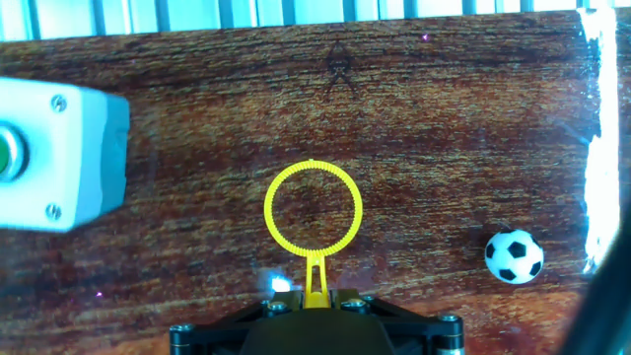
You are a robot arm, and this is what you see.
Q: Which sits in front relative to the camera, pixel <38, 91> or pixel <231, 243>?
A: Pixel <38, 91>.
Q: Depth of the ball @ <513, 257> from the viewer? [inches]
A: 11.1 inches.
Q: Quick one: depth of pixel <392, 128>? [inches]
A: 11.8 inches.
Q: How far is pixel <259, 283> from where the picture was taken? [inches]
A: 12.0 inches.
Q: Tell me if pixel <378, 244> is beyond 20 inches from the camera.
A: No.
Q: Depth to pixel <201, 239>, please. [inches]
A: 11.7 inches.
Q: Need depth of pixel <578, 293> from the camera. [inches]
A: 12.8 inches.
